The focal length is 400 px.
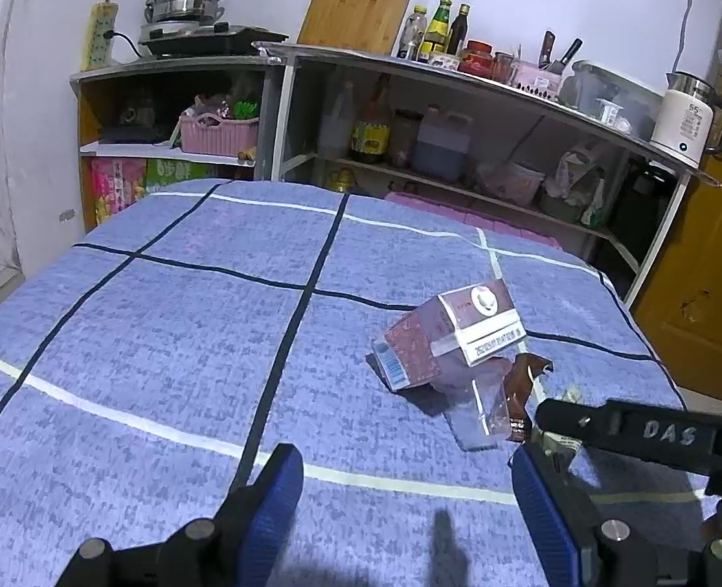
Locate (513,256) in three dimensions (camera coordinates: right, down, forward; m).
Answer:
(0.167, -0.043, 0.419)

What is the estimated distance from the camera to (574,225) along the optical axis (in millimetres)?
1103

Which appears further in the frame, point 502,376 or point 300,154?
point 300,154

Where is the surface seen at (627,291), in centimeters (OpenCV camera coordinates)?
(75.2, -2.8, 95.6)

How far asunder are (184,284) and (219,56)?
816 millimetres

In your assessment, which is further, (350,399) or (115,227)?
(115,227)

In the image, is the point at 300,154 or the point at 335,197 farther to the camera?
the point at 300,154

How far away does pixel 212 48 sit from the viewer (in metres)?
0.839

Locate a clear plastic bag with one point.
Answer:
(479, 411)

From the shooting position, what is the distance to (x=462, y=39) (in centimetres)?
103.0

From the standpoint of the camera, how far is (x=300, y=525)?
0.486 feet

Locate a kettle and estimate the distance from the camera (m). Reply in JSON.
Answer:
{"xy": [686, 120], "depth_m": 0.645}

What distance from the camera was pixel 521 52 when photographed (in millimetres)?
1039

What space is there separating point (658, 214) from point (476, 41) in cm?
79.5

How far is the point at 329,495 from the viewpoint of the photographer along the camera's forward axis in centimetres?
16.4

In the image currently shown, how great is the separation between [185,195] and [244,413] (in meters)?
0.340

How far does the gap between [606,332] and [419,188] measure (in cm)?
96.3

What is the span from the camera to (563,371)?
264 millimetres

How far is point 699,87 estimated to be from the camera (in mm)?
605

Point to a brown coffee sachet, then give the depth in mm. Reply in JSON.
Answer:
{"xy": [524, 383], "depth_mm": 223}
